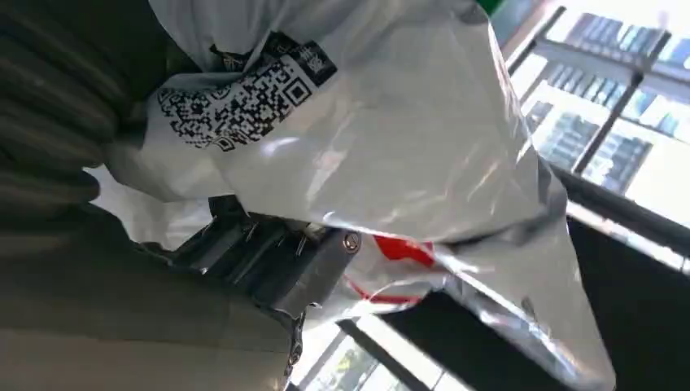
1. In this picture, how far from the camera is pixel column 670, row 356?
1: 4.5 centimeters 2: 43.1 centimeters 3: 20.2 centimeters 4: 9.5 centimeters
3
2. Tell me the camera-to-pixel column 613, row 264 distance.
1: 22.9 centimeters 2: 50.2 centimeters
1
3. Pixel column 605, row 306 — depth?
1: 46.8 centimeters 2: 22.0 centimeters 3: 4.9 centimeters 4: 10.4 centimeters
2
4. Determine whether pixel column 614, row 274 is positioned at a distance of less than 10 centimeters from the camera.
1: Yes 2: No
2
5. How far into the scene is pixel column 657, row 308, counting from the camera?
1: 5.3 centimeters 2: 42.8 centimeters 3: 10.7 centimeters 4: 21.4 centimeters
4
